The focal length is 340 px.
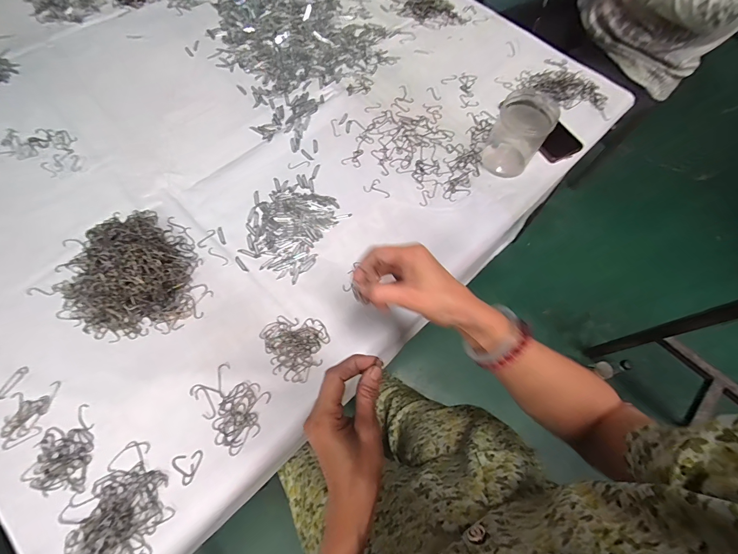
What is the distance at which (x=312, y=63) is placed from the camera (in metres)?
0.701

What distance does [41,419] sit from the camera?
1.414 feet

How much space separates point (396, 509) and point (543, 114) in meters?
0.617

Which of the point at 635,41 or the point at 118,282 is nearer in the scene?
the point at 118,282

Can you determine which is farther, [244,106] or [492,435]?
[244,106]

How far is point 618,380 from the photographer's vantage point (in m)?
1.383

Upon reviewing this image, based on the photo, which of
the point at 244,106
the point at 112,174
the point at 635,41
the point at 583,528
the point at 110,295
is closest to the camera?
the point at 583,528

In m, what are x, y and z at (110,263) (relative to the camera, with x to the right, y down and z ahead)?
(-0.348, -0.018, 0.457)

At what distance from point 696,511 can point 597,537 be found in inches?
2.58

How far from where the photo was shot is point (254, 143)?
62.2cm

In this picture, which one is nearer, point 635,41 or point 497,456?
point 497,456

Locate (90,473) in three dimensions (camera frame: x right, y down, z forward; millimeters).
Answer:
(-336, 236, 409)

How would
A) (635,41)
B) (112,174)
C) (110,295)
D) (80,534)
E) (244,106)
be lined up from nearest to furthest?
(80,534) → (110,295) → (112,174) → (244,106) → (635,41)

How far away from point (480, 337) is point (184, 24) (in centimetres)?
88.5

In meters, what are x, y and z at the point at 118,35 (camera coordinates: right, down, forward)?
(-0.526, -0.505, 0.713)

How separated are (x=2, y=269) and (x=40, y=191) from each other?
14.2 cm

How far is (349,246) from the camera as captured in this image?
0.546m

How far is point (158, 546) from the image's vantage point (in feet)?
1.259

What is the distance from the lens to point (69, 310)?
0.488 meters

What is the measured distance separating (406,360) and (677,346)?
79.1 cm

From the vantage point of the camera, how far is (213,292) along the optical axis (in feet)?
1.672

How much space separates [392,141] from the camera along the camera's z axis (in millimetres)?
635

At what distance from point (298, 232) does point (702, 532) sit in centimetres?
52.0
